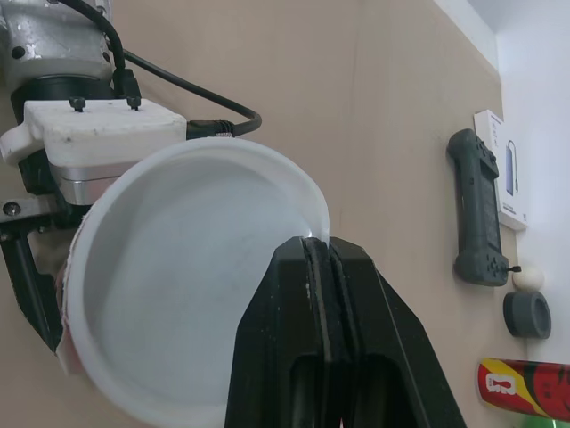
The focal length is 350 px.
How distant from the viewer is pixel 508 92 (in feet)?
2.205

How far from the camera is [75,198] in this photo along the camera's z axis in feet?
0.423

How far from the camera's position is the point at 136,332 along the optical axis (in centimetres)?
8.8

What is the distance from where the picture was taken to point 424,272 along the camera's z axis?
40.0 cm

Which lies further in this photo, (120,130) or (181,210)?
(120,130)

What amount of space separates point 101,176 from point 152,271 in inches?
2.12

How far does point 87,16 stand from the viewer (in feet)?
0.567

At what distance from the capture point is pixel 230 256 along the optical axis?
103 millimetres

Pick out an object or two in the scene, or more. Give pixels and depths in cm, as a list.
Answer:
- lid (186, 267): 9.9 cm

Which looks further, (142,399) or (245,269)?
(245,269)

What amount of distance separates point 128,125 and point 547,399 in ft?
1.500

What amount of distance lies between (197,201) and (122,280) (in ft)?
0.092

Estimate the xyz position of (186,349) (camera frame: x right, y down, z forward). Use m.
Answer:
(-0.026, 0.036, 0.094)

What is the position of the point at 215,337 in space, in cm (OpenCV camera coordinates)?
(-1.9, 3.4, 9.8)

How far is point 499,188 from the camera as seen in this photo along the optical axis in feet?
1.730

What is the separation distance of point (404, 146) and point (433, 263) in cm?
14.6

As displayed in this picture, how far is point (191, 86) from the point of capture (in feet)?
0.776

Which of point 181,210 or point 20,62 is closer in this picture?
point 181,210
